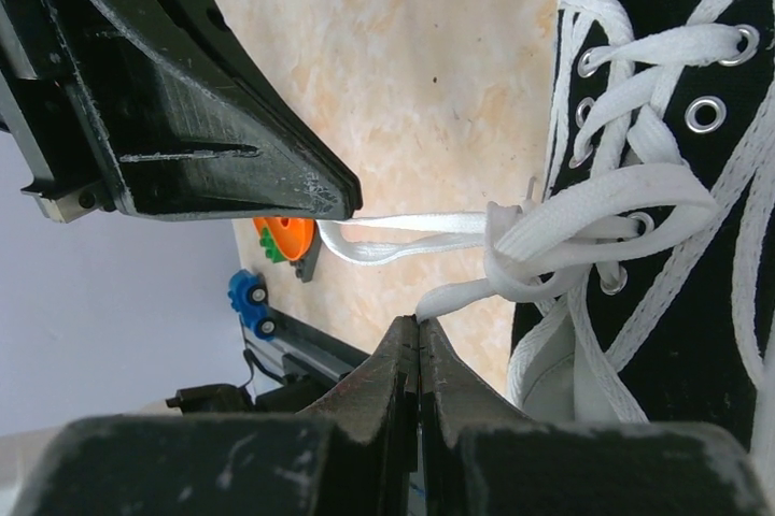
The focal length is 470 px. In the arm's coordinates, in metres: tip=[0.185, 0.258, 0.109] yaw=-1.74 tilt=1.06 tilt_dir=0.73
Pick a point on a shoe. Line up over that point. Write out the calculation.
Shoe: pixel (717, 97)
Going straight down, the gripper lands at: (600, 272)
Error right in the picture ≈ 0.060 m
Error up in the picture ≈ 0.068 m
Picture right, in the arm's axes = (cos(yaw), sin(yaw)) = (cos(-1.74), sin(-1.74)) = (-0.168, -0.986)
Picture up, in the arm's axes = (-sin(yaw), cos(yaw)) = (0.986, -0.168)
Move = error right * picture right + error up * picture up = 0.060 * (-0.168, -0.986) + 0.068 * (0.986, -0.168) = (0.057, -0.071) m
Target = tip + move = (0.185, 0.258) + (0.057, -0.071) = (0.242, 0.187) m
Distance to move = sqrt(0.057^2 + (-0.071)^2) = 0.091 m
Lined up already (within 0.02 m)? 0.091 >= 0.02, so no
